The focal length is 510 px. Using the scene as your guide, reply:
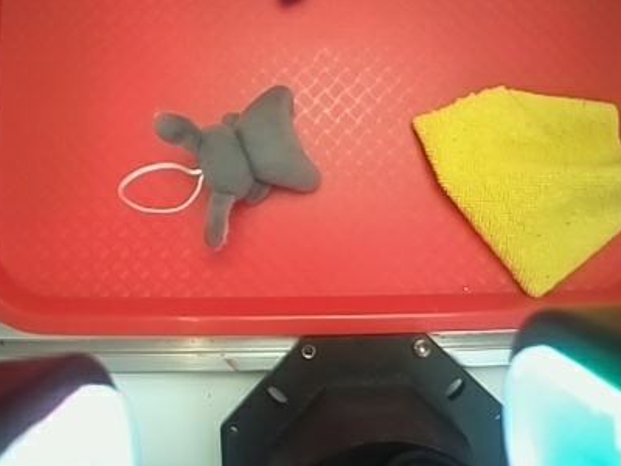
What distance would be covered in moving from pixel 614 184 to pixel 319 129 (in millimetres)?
165

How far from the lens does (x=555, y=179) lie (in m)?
0.269

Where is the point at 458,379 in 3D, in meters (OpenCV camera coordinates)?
(0.076, 0.075, 0.263)

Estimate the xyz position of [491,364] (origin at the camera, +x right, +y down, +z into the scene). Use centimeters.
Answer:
(10.0, 7.3, 28.3)

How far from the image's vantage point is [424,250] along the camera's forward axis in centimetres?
28.2

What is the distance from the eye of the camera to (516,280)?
0.926 feet

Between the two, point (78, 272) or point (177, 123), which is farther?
point (78, 272)

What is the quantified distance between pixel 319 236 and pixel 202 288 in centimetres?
6.9

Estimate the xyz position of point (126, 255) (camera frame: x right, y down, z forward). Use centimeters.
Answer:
(-10.1, 1.2, 28.2)

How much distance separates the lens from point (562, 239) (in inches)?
10.80

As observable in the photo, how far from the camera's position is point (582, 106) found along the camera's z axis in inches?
10.76

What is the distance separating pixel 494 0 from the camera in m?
0.283

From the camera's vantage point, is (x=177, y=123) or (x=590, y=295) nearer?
(x=177, y=123)

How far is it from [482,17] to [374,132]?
0.092 meters

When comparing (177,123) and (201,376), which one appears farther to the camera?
(201,376)

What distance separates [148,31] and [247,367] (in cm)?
19.5

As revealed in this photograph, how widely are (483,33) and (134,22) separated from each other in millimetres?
199

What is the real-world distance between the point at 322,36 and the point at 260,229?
0.373 ft

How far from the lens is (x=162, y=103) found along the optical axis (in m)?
0.283

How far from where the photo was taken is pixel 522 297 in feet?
0.919

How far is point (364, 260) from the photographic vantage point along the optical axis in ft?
0.926
